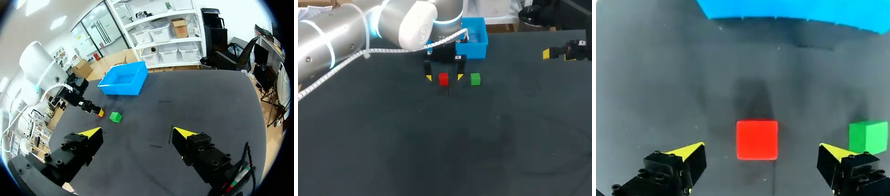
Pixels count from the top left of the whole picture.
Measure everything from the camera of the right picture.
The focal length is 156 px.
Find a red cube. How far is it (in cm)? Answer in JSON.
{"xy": [757, 140], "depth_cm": 10.8}
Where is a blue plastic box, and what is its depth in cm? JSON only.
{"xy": [792, 4], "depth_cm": 12.7}
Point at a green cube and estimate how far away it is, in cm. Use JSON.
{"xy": [867, 137], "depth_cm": 10.8}
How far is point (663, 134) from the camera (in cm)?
13.4
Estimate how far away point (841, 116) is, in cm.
13.9
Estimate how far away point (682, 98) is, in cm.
13.9
